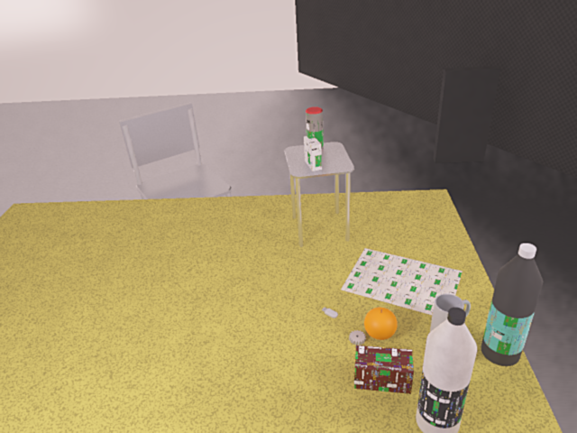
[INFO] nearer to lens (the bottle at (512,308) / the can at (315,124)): The bottle.
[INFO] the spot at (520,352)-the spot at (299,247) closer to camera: The spot at (520,352).
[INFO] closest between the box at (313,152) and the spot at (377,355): The spot at (377,355).
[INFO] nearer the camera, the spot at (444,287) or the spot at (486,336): The spot at (486,336).
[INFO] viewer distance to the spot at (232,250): 5.1 feet.
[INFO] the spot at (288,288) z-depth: 4.5 feet.
